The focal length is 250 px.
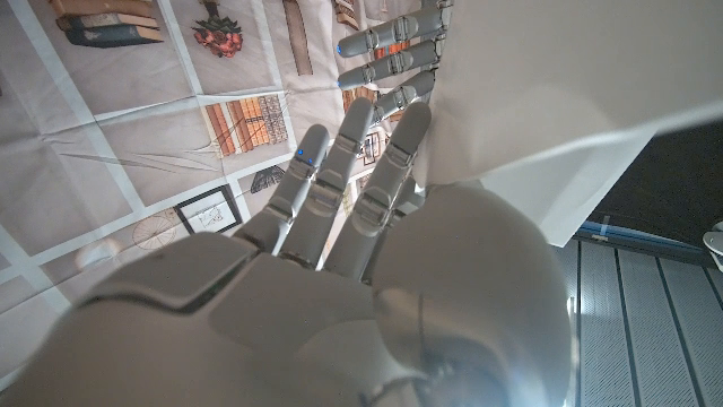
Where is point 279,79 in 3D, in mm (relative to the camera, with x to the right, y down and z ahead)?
(-215, -305, 625)

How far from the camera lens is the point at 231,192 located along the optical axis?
589 mm

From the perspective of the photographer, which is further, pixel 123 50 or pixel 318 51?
pixel 318 51

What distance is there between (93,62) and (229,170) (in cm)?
25.0

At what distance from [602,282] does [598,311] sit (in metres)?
0.23

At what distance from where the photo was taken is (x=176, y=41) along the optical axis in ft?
1.51

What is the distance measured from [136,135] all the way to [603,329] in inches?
75.76

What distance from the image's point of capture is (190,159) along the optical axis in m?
0.51

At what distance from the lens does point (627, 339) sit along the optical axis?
1.21 meters

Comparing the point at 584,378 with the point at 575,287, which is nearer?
the point at 584,378

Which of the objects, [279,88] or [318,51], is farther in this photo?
[318,51]

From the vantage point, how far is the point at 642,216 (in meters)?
1.54

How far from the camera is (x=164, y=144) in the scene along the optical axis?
1.564 ft

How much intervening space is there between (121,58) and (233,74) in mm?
178

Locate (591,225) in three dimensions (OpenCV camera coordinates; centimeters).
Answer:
(156.5, 8.5, 174.5)

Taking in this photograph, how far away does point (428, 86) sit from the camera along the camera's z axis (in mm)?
240

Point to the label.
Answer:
(565, 102)

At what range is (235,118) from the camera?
563mm
